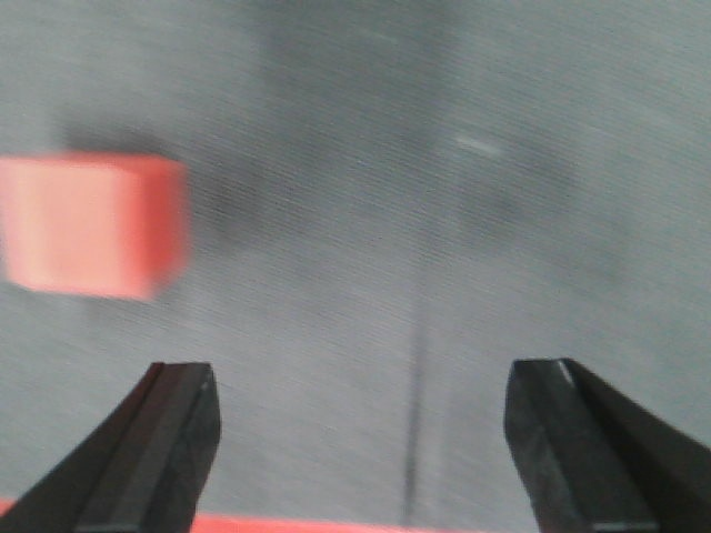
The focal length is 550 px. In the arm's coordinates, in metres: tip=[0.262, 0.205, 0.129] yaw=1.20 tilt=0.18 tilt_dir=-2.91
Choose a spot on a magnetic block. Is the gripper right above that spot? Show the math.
Magnetic block: at (94, 222)
Where the gripper would land: (371, 298)
Offset right in the picture ≈ -0.078 m
Offset up in the picture ≈ 0.027 m
Picture right, in the arm's axes = (cos(yaw), sin(yaw)) = (cos(1.20), sin(1.20)) = (0.362, 0.932)
Picture up, in the arm's axes = (-sin(yaw), cos(yaw)) = (-0.932, 0.362)
Move = offset right × picture right + offset up × picture up = -0.078 × (0.362, 0.932) + 0.027 × (-0.932, 0.362) = (-0.053, -0.063) m
New position = tip + move = (0.262, 0.205) + (-0.053, -0.063) = (0.209, 0.142) m
Length of the move = √((-0.053)² + (-0.063)²) = 0.082 m
Lined up (within 0.02 m)? 0.082 ≥ 0.02, so no
